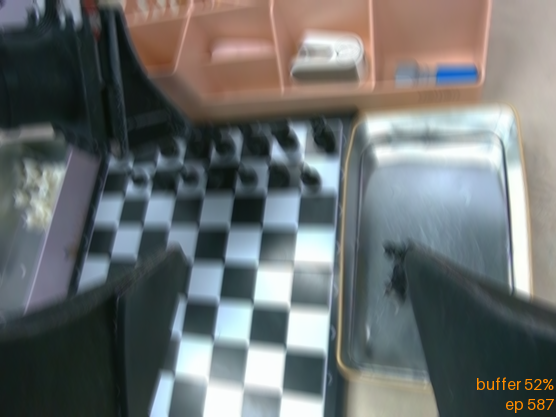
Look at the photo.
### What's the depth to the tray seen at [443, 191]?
0.295 m

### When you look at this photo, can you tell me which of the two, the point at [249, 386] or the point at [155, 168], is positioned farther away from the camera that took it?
the point at [155, 168]

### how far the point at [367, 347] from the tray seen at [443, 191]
0.135 m

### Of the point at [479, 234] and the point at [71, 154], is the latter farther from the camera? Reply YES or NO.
YES

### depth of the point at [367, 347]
0.279 m

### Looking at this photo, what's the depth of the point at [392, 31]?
0.317 m

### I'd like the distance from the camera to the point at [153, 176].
0.371 m

